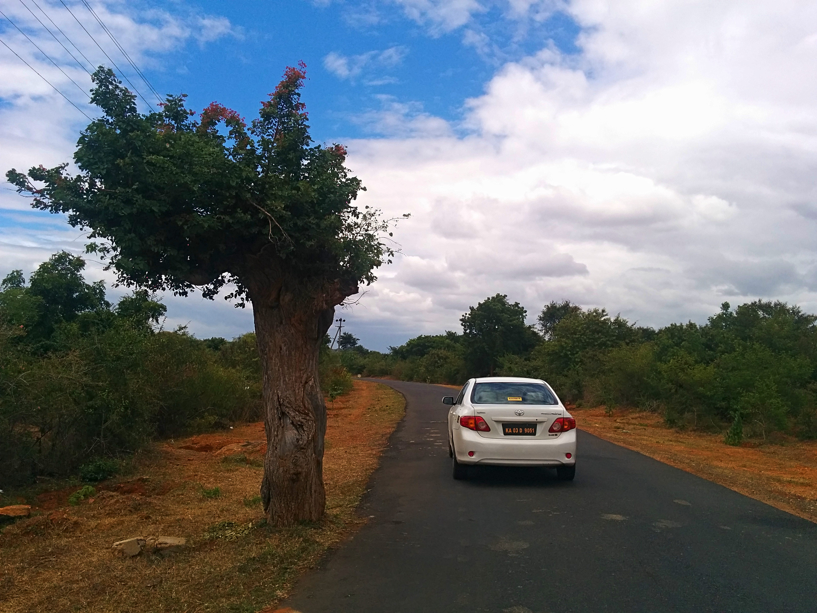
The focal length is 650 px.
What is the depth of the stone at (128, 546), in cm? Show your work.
Edge pixels: (112, 549), (145, 540)
Real span ≈ 32.7 cm
Span in the image = sqrt((145 - 112)^2 + (549 - 540)^2) = 34 px
Distance = focal length * real span / span in the image = 650 * 32.7 / 34 = 625.1 cm
